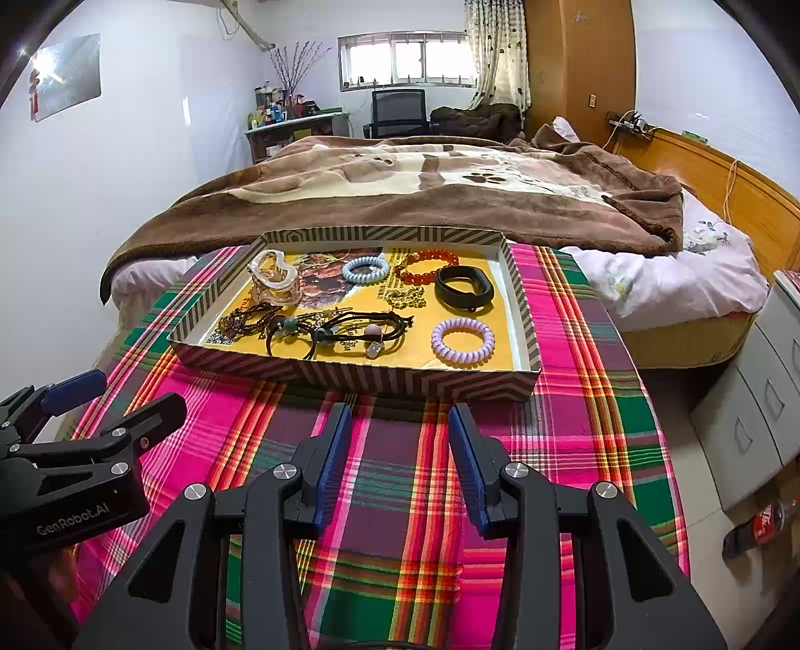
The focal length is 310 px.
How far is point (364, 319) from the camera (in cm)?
28.8
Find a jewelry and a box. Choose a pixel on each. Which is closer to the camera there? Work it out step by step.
Jewelry: at (451, 355), depth ≈ 24.1 cm
Box: at (465, 384), depth ≈ 20.6 cm
Comparison: 20.6 < 24.1
Closer: box
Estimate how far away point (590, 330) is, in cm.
26.7
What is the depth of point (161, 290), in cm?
49.7
